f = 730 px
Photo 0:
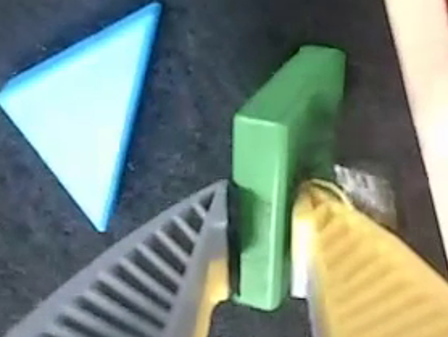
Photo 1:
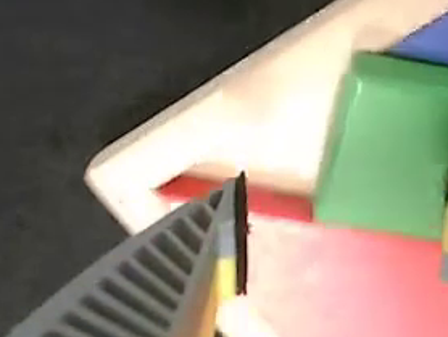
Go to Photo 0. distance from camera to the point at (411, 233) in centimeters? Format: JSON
{"result_cm": 18.1}

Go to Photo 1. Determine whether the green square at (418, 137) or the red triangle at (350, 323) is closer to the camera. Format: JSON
{"result": "green square"}

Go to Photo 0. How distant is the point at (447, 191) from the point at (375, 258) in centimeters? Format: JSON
{"result_cm": 5.0}

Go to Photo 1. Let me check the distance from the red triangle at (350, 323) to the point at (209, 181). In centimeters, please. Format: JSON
{"result_cm": 4.2}

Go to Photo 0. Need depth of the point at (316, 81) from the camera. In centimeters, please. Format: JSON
{"result_cm": 13.9}

